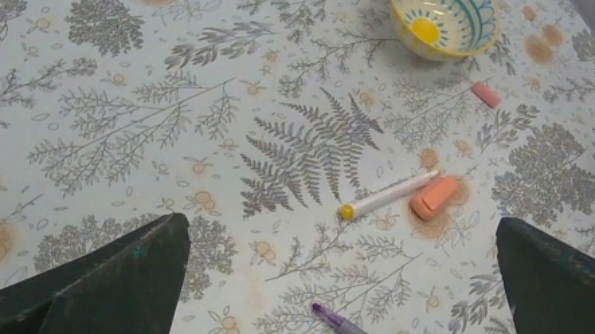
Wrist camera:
Input: With scissors working up from the picture's bottom, which of the small pink cap near [486, 94] or the orange pen cap near [435, 195] do they reach first?
Output: the orange pen cap
Input: Should someone push the orange pen cap near [435, 195] rightward, as the camera sees it, to bring it within the gripper's reach?
Output: no
